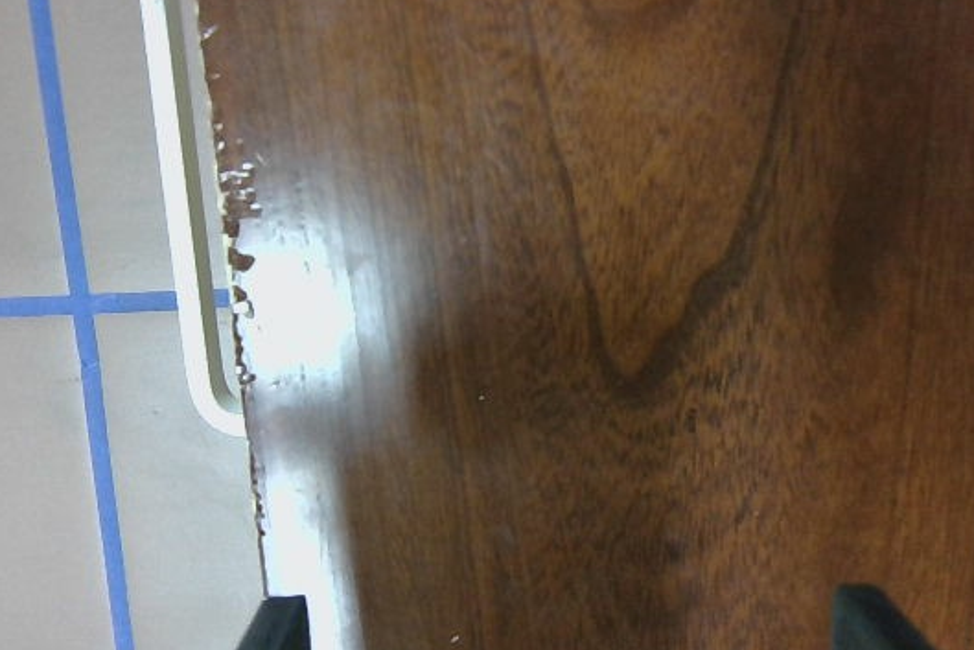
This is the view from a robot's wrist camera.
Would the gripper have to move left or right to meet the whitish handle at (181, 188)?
left
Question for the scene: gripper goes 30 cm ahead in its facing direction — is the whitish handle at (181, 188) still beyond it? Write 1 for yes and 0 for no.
0
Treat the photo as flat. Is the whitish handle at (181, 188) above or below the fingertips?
above
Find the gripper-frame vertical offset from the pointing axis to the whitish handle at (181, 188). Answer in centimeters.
up 8.1
